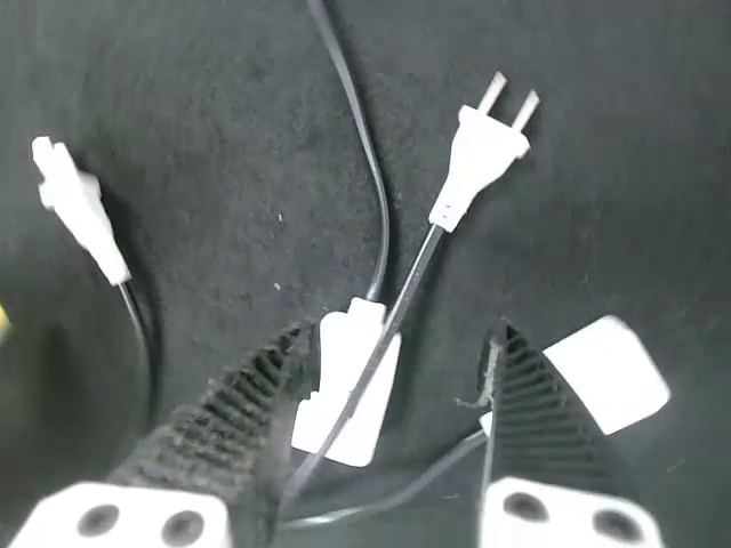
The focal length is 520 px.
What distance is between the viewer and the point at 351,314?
0.601ft

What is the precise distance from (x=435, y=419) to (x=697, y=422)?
0.093 metres

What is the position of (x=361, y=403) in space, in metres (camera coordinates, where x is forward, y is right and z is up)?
(0.180, 0.001, -0.047)

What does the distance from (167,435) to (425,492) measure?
0.456ft

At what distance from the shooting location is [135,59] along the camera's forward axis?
0.620ft

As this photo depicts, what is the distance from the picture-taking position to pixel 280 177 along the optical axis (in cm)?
18.9

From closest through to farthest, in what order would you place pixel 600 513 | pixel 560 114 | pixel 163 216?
pixel 600 513 < pixel 560 114 < pixel 163 216

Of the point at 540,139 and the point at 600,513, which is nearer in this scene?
the point at 600,513

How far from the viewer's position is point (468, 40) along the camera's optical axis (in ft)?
0.575

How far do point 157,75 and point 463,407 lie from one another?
0.543 ft

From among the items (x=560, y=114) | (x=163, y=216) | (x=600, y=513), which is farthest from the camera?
(x=163, y=216)

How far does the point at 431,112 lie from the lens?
0.180 meters

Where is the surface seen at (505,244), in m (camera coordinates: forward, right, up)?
(0.184, 0.052, 0.008)

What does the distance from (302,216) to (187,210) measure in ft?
0.143

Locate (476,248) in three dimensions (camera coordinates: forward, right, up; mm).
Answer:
(185, 42, 6)

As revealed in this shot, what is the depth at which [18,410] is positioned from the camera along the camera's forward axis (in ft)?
0.705

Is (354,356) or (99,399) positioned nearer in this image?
(354,356)

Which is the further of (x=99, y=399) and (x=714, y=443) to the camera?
(x=99, y=399)

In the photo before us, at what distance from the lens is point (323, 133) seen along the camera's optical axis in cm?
18.5

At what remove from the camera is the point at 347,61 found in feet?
0.592

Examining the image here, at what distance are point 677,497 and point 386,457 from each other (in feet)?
0.353

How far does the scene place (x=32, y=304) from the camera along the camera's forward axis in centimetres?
20.7

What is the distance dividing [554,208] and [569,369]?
0.057 metres
